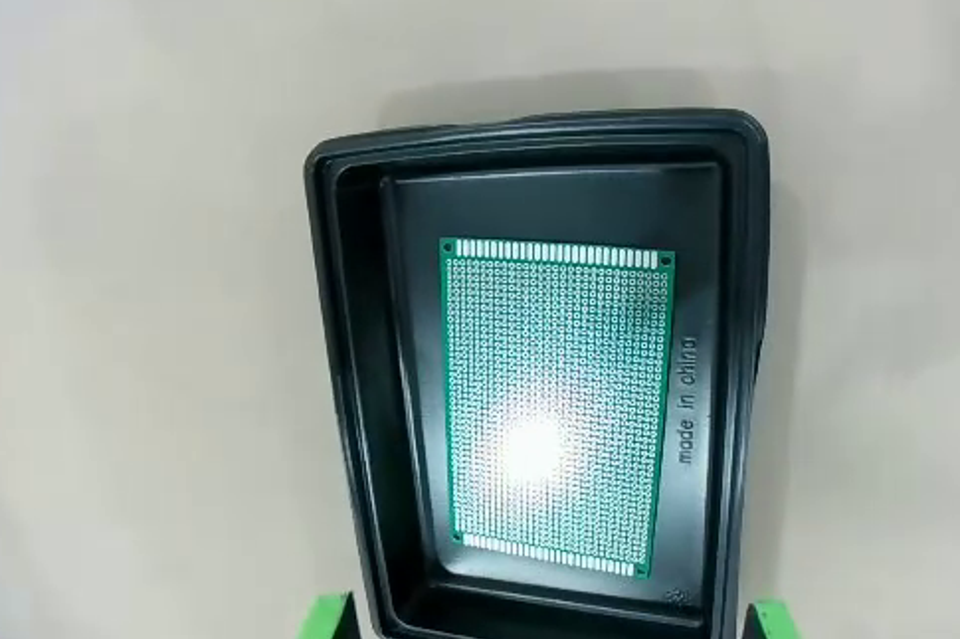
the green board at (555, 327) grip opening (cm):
8.0
